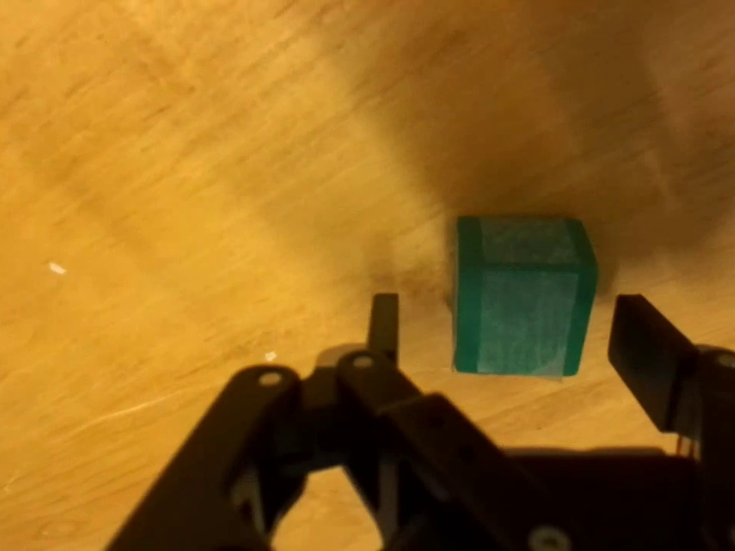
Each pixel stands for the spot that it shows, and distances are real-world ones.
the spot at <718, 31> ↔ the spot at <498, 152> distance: 6.1 cm
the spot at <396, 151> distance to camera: 16.1 cm
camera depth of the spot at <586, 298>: 14.8 cm
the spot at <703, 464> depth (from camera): 7.9 cm
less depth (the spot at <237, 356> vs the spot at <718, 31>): the spot at <718, 31>
